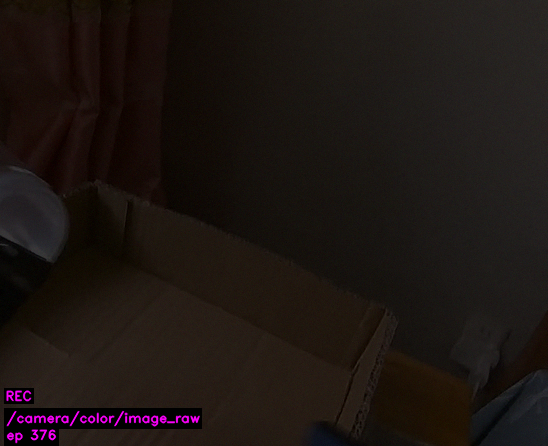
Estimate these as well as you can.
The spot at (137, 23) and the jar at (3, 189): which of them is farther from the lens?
the spot at (137, 23)
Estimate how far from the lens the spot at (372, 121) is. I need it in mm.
842 mm
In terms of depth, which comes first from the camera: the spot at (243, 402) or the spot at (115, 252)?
the spot at (243, 402)
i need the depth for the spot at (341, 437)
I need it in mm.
119 mm
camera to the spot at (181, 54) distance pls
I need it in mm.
912 mm
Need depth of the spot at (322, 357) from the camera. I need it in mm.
379 mm
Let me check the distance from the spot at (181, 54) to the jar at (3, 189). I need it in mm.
789 mm
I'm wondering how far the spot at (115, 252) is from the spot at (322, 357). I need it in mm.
185 mm
